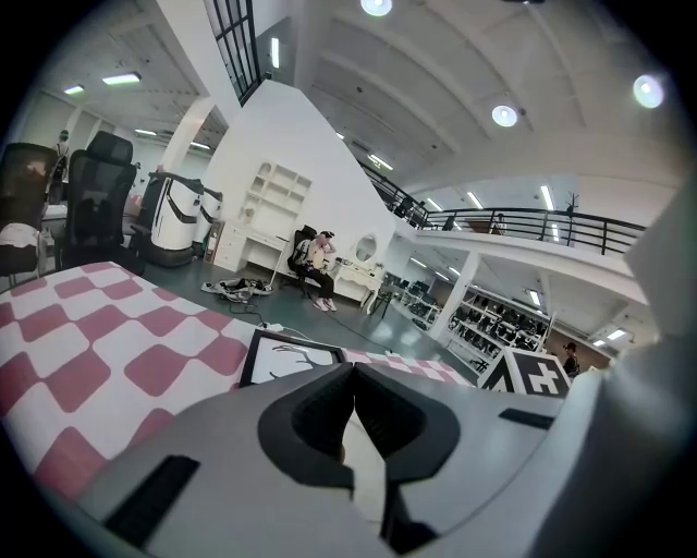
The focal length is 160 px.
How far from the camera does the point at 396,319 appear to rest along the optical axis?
13.241 ft

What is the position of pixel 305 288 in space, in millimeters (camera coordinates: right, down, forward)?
(-849, 111, 2979)

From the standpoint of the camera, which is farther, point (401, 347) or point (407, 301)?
point (407, 301)

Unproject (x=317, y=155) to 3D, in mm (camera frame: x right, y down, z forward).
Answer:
(-621, -2317, 2544)

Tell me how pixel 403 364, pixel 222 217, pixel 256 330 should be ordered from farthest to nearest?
pixel 222 217 → pixel 403 364 → pixel 256 330

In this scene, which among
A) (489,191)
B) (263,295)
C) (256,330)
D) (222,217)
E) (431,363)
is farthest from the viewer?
(489,191)

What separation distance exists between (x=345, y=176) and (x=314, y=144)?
0.84m

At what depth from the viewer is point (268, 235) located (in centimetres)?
231.7

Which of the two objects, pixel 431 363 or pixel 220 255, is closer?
pixel 431 363

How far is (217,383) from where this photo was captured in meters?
0.17

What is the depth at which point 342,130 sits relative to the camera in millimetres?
5353

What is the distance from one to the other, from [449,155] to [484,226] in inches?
122.93

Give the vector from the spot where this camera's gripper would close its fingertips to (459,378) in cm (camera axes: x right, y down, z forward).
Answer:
(38.5, 30.0, 38.1)

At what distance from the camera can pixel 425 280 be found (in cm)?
740.6

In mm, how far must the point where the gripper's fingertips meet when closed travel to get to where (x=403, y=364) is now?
435

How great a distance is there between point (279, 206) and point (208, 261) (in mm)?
1445

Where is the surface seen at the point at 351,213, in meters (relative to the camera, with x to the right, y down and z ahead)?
(-0.006, -1.342, 3.054)

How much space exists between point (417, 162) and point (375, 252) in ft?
16.91

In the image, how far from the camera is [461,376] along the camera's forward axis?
1.676 ft

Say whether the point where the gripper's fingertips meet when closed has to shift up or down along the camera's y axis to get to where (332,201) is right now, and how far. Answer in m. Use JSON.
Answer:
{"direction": "up", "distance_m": 1.564}

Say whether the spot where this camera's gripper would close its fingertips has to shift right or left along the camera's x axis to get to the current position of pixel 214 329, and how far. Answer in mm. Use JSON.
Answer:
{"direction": "left", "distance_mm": 268}

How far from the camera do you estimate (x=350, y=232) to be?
10.328ft

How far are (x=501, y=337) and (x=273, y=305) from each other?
171.87 inches

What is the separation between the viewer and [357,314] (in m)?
3.07

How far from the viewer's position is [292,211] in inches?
103.88

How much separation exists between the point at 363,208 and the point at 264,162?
2008 millimetres

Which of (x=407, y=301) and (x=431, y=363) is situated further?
(x=407, y=301)
